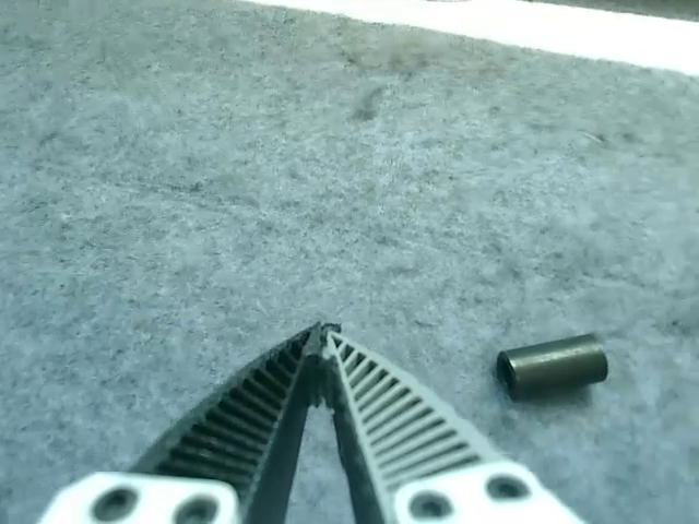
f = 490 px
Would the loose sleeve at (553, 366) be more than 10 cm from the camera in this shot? yep
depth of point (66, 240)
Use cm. 22
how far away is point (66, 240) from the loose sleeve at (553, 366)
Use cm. 21
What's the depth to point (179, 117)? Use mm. 259
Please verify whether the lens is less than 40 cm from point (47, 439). yep
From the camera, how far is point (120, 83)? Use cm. 27
